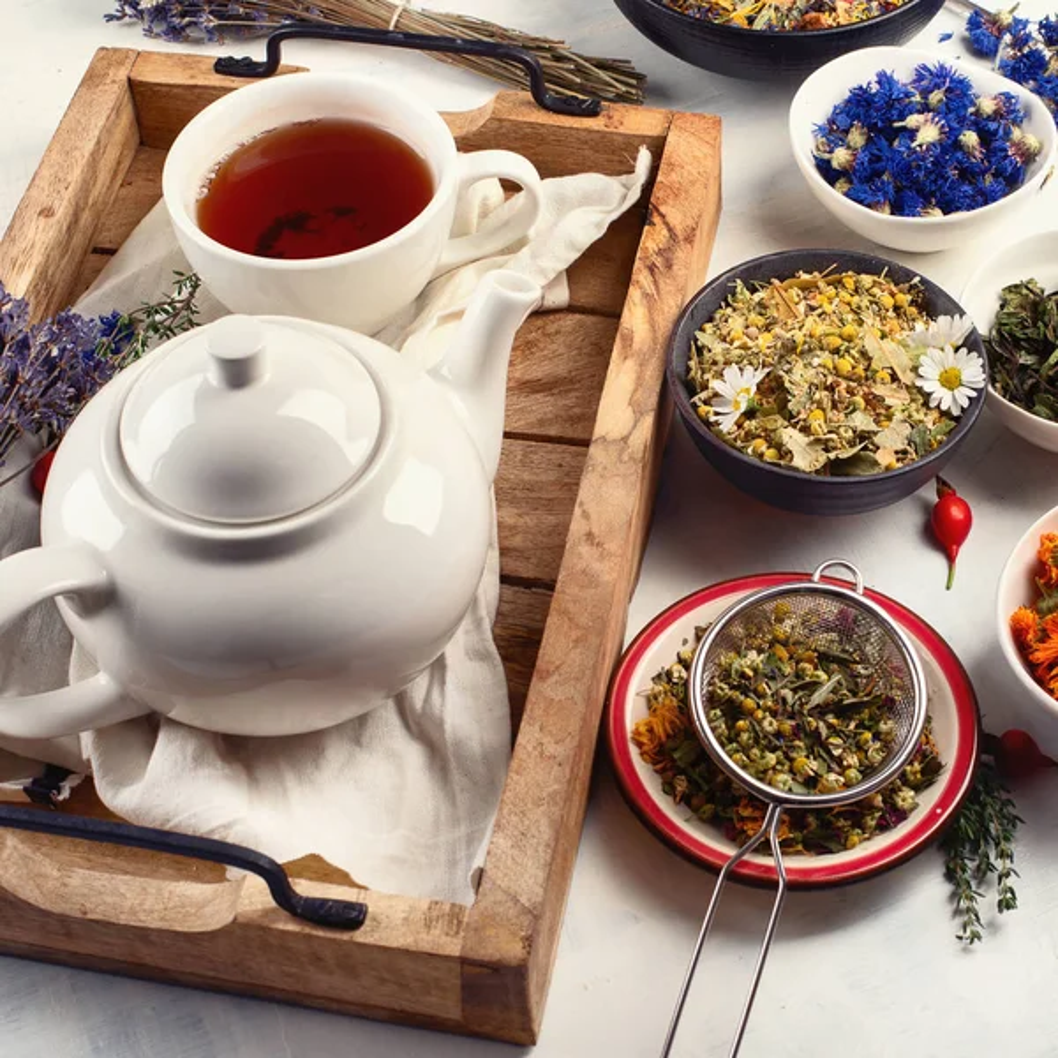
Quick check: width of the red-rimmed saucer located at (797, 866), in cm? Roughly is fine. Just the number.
12
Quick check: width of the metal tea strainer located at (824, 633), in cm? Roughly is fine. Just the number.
8
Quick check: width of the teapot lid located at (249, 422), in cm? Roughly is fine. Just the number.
7
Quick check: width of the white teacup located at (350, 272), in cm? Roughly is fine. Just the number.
9
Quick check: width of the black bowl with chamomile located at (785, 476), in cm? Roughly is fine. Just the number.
10
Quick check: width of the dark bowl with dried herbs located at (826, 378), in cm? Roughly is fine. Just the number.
11
